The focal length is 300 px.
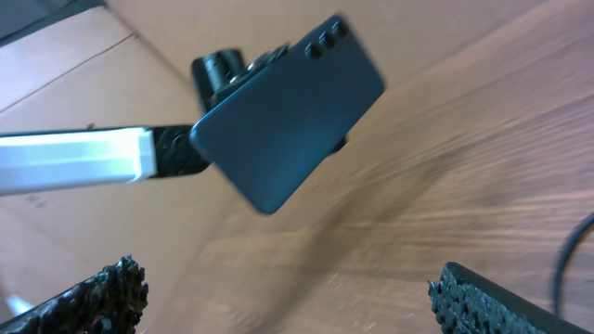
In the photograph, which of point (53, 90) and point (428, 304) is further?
point (53, 90)

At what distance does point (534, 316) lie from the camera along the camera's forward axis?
61 millimetres

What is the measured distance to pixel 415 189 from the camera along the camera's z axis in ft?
1.25

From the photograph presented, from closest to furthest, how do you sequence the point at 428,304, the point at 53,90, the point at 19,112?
the point at 428,304 → the point at 19,112 → the point at 53,90

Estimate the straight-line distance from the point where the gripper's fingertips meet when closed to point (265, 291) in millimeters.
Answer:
436

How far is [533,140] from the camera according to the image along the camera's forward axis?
29.4 centimetres

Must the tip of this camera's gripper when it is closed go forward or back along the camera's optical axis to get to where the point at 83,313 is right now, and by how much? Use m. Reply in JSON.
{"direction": "back", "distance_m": 0.028}

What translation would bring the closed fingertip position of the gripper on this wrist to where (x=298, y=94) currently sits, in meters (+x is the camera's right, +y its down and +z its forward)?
(0.003, -0.085, 0.114)

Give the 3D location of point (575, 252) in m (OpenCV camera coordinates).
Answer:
(0.197, 0.061, 0.208)

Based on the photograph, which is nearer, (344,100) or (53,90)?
(344,100)

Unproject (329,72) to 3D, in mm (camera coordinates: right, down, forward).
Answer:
(26, -69, 222)

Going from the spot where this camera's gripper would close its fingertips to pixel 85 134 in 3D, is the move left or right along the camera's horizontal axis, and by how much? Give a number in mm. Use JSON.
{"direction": "left", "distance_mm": 204}

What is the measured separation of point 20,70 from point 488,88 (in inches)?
44.14

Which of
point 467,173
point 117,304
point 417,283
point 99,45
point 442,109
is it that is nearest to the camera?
point 117,304

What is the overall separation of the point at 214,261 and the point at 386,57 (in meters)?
0.65

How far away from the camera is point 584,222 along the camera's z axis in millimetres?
217

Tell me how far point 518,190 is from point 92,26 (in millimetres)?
1199

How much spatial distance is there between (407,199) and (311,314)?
0.619ft

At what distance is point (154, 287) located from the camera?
2.936 ft

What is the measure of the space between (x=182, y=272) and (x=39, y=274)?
0.35 meters

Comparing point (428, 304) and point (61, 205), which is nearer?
point (428, 304)

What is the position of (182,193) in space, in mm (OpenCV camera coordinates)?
(-373, 92, 1003)

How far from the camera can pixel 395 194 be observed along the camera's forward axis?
0.40 meters

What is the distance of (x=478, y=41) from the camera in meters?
0.51

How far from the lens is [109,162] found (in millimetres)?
296

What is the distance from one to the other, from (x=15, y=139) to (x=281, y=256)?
39.4 centimetres

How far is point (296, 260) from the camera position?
48.6cm
